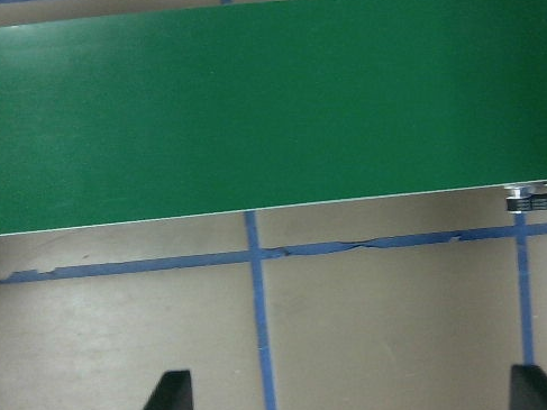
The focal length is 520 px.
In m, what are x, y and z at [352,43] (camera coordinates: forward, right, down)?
(0.361, 0.056, -0.115)

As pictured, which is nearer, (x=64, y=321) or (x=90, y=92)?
(x=90, y=92)

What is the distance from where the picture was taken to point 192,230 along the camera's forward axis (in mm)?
456

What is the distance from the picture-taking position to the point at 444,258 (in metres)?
0.448

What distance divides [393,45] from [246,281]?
232 mm

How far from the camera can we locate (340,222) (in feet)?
1.472

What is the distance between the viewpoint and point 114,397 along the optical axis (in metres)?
0.479

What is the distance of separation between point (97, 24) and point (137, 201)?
0.127 m

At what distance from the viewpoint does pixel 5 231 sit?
39.0cm

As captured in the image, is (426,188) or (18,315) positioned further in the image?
(18,315)

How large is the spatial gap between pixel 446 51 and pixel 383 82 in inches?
1.97

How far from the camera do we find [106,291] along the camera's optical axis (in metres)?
0.467

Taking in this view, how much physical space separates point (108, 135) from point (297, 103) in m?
0.137

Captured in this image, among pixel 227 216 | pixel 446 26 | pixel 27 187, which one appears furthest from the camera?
pixel 227 216

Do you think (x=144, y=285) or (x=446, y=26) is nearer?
(x=446, y=26)

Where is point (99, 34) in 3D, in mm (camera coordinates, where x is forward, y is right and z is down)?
(369, -121, -120)

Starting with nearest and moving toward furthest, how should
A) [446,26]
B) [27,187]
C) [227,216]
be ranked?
[446,26], [27,187], [227,216]

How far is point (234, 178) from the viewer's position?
37.7 centimetres

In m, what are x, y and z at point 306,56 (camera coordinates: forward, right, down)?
(0.364, 0.023, -0.105)

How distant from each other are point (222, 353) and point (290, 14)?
0.292 meters

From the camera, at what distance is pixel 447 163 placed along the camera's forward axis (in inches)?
14.48

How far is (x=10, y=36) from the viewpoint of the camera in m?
0.372

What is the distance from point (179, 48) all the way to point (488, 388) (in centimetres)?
38.9
